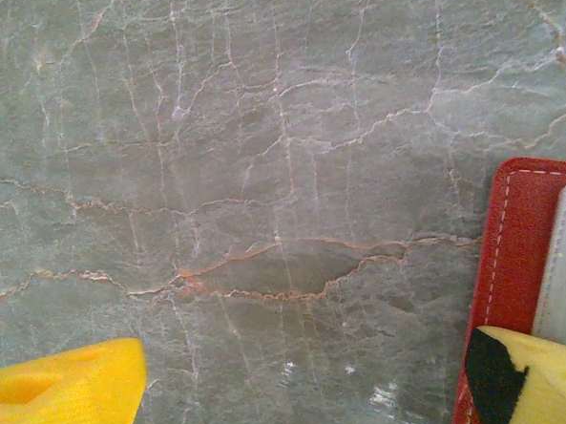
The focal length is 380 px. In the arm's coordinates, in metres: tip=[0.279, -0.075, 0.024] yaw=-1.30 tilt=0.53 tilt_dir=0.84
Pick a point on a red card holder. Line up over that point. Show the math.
Red card holder: at (527, 183)
Spot straight below the gripper: (323, 325)
Error right in the image: about 0.052 m
Error up in the image: about 0.041 m
Image right, in the arm's axes = (cos(yaw), sin(yaw)) = (cos(-1.30), sin(-1.30)) = (0.267, -0.964)
Image up, in the arm's axes = (-sin(yaw), cos(yaw)) = (0.964, 0.267)
Move = error right * image right + error up * image up = 0.052 * (0.267, -0.964) + 0.041 * (0.964, 0.267) = (0.053, -0.039) m
New position = tip + move = (0.279, -0.075) + (0.053, -0.039) = (0.332, -0.114) m
Length of the move = sqrt(0.053^2 + (-0.039)^2) = 0.066 m
Lined up before the move (within 0.02 m)? 0.066 >= 0.02, so no
